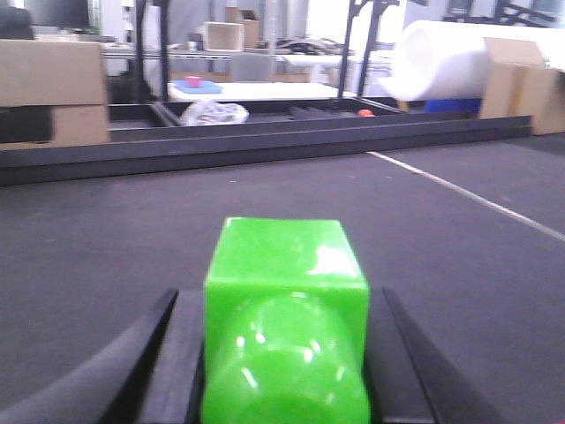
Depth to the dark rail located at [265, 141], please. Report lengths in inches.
Around 45.9 inches.
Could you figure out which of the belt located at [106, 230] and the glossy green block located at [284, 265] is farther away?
the belt
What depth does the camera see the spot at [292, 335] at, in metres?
I'd say 0.087 metres.
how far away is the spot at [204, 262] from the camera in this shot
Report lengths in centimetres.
Roughly 67.8 centimetres.
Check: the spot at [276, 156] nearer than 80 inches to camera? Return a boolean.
true
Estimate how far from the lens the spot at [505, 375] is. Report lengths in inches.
Looks like 19.2 inches.
